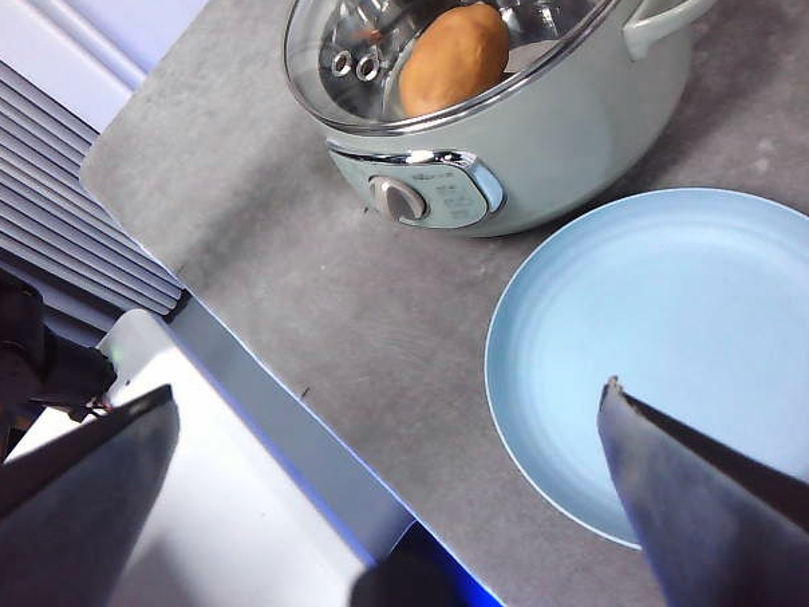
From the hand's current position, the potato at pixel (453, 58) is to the right.
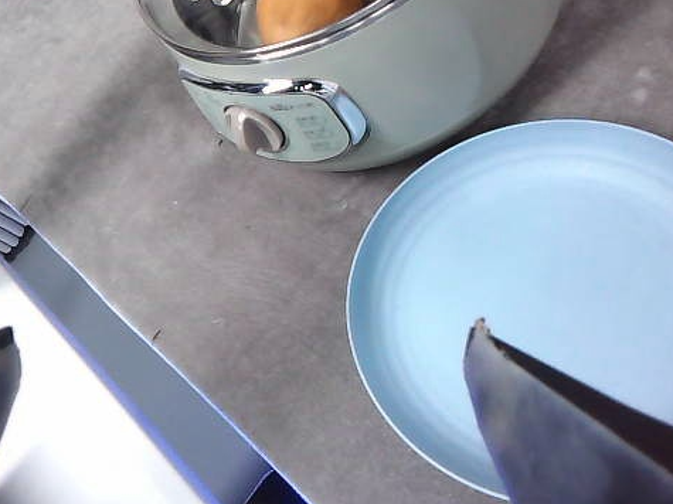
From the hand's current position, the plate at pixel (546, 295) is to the right.
